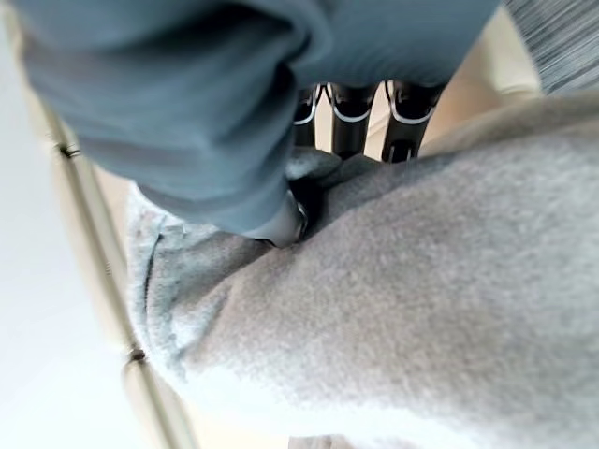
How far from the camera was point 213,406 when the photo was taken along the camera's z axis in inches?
3.47

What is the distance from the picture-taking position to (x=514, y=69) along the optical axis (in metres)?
0.422

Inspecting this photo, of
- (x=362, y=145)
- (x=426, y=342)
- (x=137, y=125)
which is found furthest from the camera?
(x=362, y=145)

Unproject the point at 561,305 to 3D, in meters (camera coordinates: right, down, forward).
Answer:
(0.063, 0.015, 0.068)

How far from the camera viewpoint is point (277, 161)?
70 millimetres

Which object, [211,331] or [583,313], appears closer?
[583,313]

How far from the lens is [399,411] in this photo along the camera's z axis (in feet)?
0.244

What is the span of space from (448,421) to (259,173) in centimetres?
7.3

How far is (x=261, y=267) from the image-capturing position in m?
0.096

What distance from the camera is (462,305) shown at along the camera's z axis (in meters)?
0.075

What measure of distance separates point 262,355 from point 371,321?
0.032 meters

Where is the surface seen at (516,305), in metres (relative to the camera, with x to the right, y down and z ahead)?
(0.055, 0.015, 0.071)

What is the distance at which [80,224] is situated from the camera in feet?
2.532

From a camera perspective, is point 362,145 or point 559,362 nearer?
point 559,362

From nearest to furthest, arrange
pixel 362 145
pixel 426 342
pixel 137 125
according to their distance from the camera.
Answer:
1. pixel 137 125
2. pixel 426 342
3. pixel 362 145

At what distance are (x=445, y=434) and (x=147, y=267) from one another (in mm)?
90

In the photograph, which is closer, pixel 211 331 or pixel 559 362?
pixel 559 362

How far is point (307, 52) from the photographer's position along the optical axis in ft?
0.200

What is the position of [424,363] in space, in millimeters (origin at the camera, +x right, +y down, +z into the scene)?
(34, 30, 73)

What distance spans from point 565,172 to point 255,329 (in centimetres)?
8.7

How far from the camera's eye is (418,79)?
0.082m

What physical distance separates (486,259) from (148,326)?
0.097 m

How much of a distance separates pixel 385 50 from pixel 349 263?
54mm
